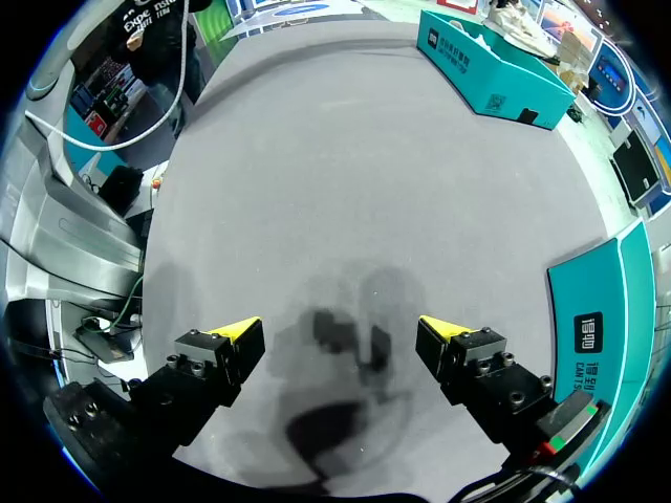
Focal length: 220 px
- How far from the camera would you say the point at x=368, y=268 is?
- 24.6 centimeters
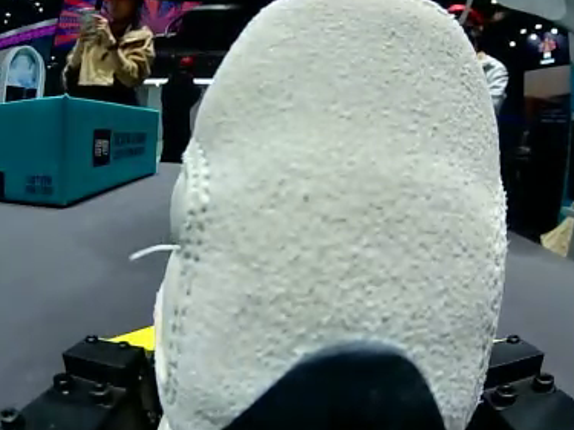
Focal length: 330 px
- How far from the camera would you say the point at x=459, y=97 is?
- 5.6 centimeters
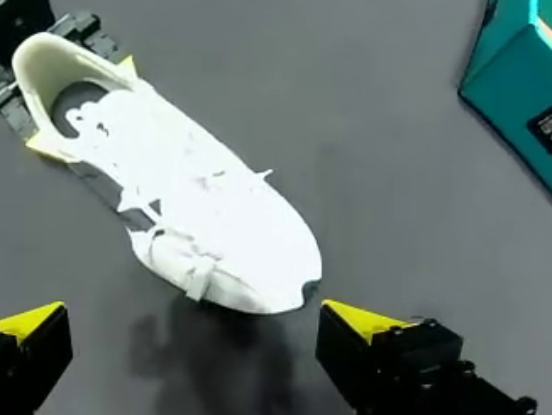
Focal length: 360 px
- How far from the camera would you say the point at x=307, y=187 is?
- 32.4 centimeters
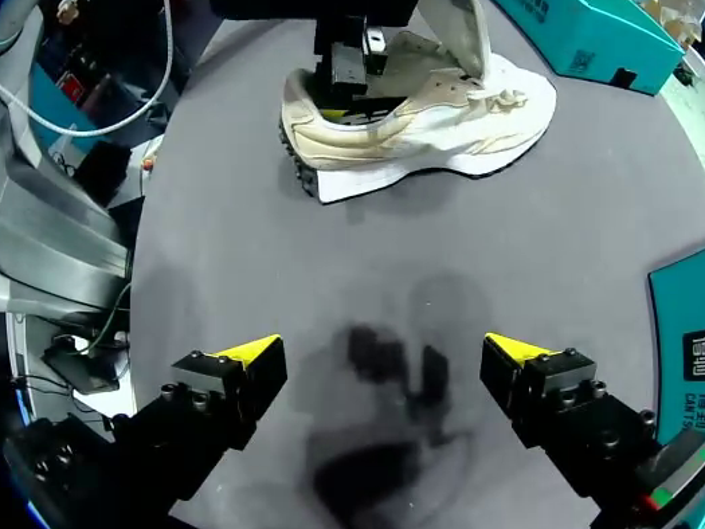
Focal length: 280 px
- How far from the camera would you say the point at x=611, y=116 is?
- 24.5 centimeters
